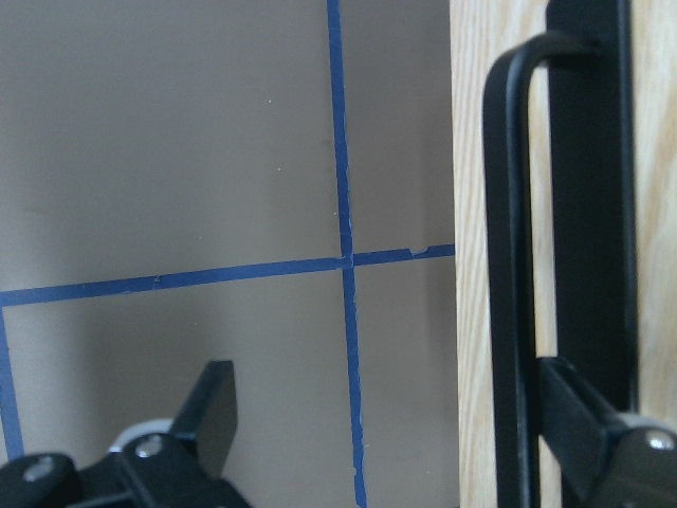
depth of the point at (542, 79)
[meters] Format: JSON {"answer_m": 0.174}
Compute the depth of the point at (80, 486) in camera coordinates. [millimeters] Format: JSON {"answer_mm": 95}
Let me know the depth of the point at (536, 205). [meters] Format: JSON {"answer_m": 0.175}
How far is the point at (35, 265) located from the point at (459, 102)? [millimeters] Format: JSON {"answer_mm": 279}
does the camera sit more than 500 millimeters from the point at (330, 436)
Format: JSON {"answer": false}
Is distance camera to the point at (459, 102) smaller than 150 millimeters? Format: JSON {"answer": false}
